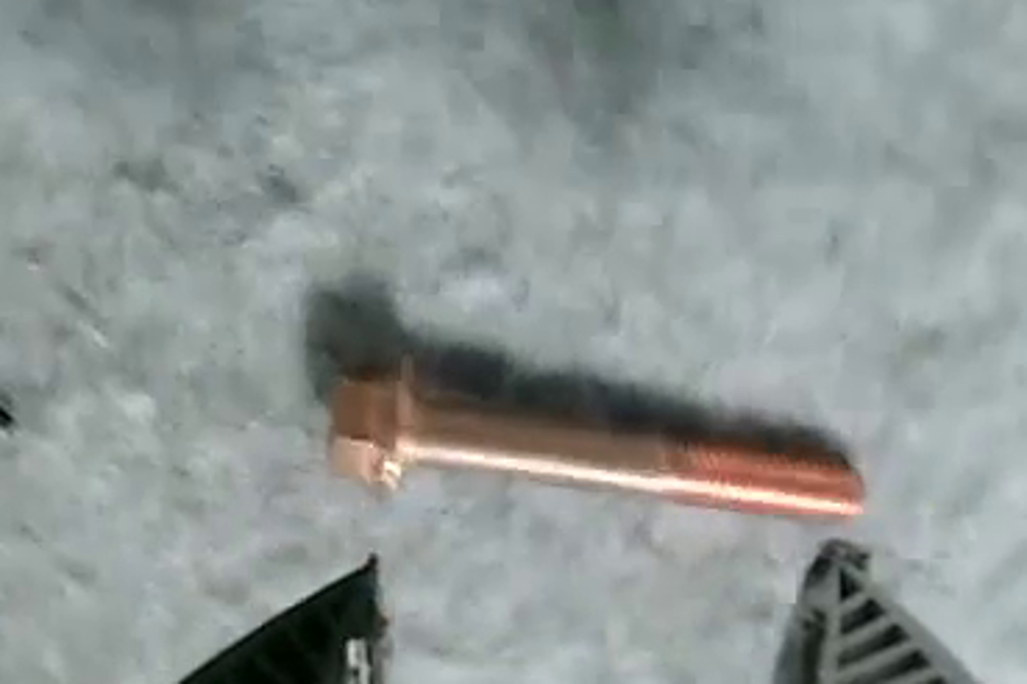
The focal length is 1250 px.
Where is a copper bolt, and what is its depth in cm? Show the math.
Pixel: (591, 457)
Edge pixels: (333, 424), (816, 456)
Apparent size = sqrt((816 - 333)^2 + (456 - 424)^2) = 484 px
Real size: about 6.6 cm
Distance from the camera = focal length * real size / apparent size = 1250 * 6.6 / 484 = 17.0 cm
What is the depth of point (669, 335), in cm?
16.4
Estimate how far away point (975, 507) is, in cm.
17.3
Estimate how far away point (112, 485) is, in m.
0.176
